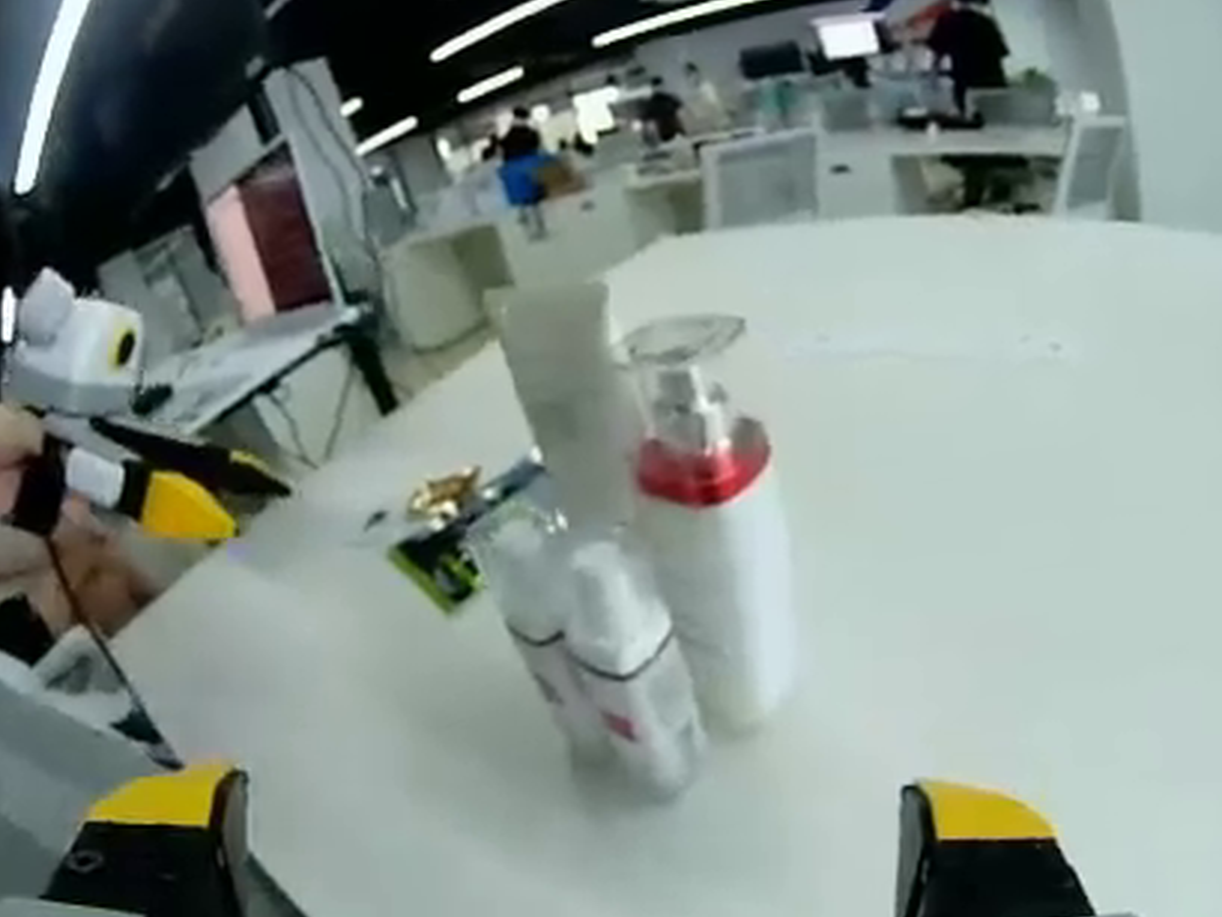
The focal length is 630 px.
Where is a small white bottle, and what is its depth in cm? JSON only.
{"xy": [622, 646], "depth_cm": 18.7}
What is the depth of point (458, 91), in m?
4.878
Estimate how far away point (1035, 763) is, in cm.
17.4
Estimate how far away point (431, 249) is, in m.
3.680
